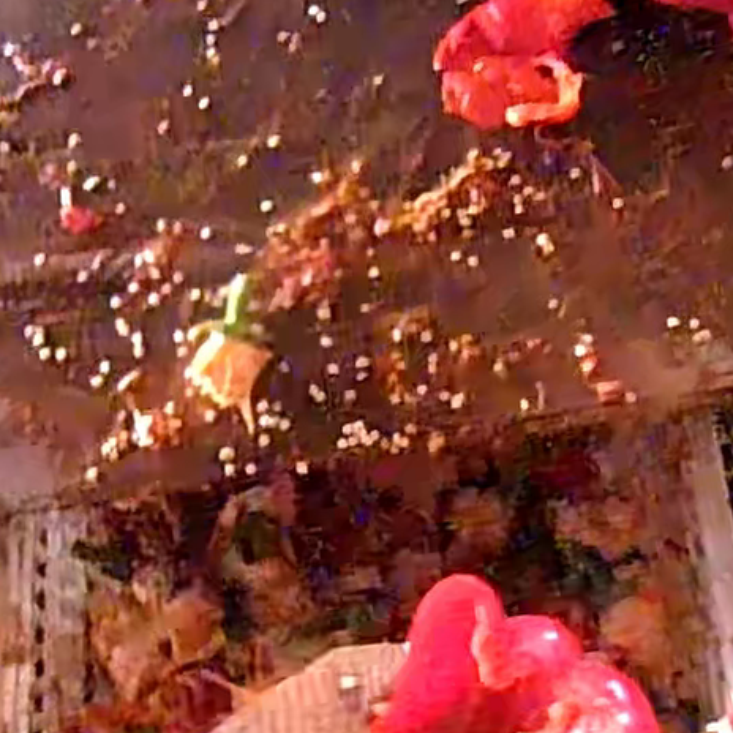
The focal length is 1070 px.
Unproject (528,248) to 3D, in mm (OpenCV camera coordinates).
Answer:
(76, -55, 497)

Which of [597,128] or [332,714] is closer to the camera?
[332,714]

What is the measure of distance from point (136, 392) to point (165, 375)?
0.048ft

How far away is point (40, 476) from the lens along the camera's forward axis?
0.485m

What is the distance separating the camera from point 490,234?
50.0 centimetres

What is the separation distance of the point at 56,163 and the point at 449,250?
196 millimetres

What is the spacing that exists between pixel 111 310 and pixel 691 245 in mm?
270

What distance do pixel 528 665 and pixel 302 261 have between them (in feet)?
0.830

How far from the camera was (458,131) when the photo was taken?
0.515 metres

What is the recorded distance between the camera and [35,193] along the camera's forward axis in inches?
20.70

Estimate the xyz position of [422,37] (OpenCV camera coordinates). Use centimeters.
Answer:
(2.8, -16.5, 53.1)

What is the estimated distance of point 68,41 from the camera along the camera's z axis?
1.807 ft

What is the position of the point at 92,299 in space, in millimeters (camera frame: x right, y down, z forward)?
(-126, -32, 506)

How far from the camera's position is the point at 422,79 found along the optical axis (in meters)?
0.526

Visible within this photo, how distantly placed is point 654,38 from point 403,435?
0.226 meters

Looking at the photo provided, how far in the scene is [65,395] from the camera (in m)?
0.495

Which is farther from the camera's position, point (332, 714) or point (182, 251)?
point (182, 251)

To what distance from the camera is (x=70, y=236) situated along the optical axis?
1.695 ft

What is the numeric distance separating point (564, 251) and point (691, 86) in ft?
0.342

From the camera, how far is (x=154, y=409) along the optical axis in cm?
48.8
